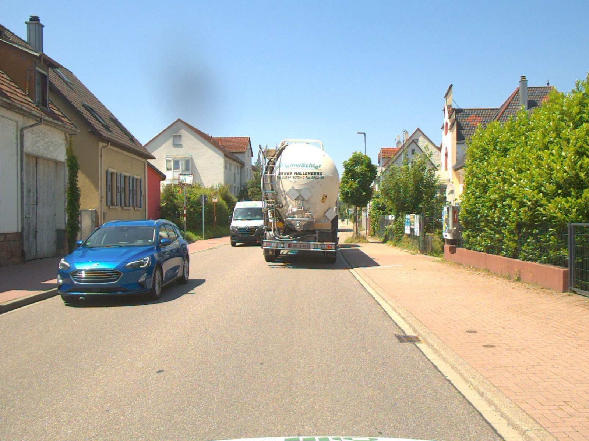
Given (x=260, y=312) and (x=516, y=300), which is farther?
(x=516, y=300)

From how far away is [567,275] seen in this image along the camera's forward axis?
442 inches

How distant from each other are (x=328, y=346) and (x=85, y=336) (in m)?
3.26

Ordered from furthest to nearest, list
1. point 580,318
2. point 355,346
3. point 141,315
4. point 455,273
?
1. point 455,273
2. point 141,315
3. point 580,318
4. point 355,346

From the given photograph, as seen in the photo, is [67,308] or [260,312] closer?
[260,312]

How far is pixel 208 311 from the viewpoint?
31.8 feet

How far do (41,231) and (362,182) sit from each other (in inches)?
753

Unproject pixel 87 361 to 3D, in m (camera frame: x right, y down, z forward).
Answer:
(-2.26, 1.47, 6.52)

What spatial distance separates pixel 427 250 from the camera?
24726mm

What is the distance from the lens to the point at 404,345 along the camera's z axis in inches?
292

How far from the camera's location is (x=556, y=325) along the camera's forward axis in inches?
322

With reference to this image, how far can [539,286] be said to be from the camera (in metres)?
12.3

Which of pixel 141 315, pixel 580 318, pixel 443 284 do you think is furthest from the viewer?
pixel 443 284

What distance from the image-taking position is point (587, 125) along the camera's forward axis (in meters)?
11.8

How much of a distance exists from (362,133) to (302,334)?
4307 cm

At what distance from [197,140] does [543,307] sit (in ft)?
206

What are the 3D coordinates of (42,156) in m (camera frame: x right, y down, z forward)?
(-8.51, -2.08, 20.18)

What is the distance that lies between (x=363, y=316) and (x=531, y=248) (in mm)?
5547

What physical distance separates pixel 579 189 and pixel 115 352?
916 cm

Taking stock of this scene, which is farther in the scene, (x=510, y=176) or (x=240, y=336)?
(x=510, y=176)

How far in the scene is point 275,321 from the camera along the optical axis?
9054 millimetres

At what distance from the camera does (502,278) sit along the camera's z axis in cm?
1403

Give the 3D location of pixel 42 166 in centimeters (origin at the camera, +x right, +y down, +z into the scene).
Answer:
(-885, -180, 2090)
